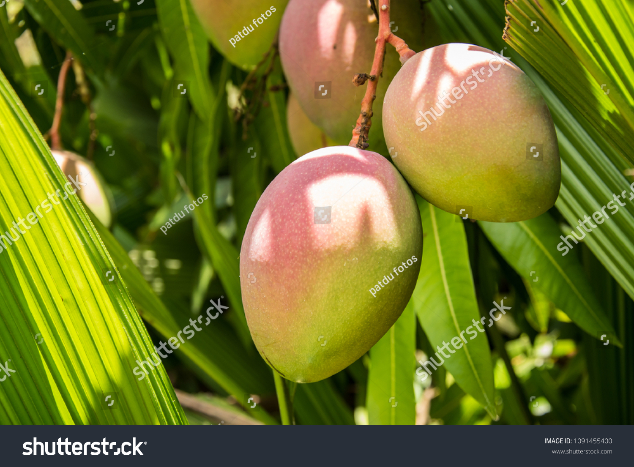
> Does the green mango located at (x=473, y=135) fit in 200 mm of space side to side?
Yep
> How wide is the brown stem located at (x=59, y=103) where the fingers would close on it?
I'd say 7 mm.
> Estimate the camera's range to the green mango located at (x=473, y=135).
Looks like 377 mm.
> What would you say the width of the mango located at (x=329, y=260) is?
That'd be about 81 mm.
> Camera distance of the mango located at (x=329, y=260)?
Around 367 mm.
